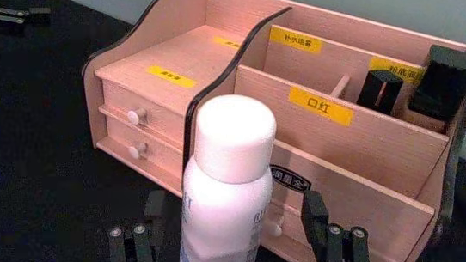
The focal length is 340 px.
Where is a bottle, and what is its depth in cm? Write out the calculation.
Position in the image: (229, 188)
Edges: (183, 184), (272, 189)
Apparent span = √((272 − 183)² + (189 − 184)²) = 89 px
Real span ≈ 4.1 cm
Depth = focal length × real span / apparent span = 340 × 4.1 / 89 = 15.7 cm
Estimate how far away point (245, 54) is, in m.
0.288
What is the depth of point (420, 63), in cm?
30.5
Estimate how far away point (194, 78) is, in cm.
30.1
